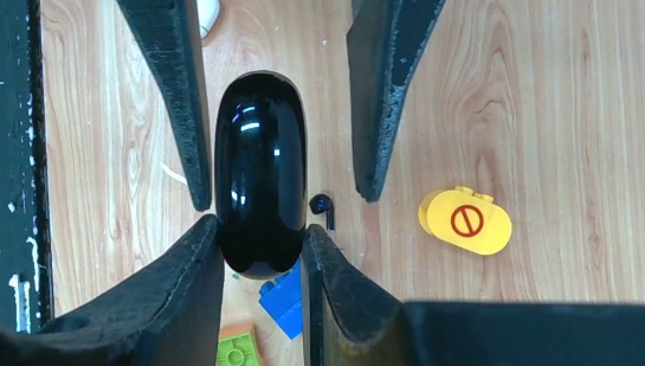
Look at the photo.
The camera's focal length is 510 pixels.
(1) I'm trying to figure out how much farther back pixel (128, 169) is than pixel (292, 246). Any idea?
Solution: Approximately 29 cm.
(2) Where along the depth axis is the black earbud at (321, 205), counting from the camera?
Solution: Approximately 41 cm.
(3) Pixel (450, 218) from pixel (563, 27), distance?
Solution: Approximately 18 cm.
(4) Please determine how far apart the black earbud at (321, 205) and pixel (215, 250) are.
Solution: Approximately 28 cm.
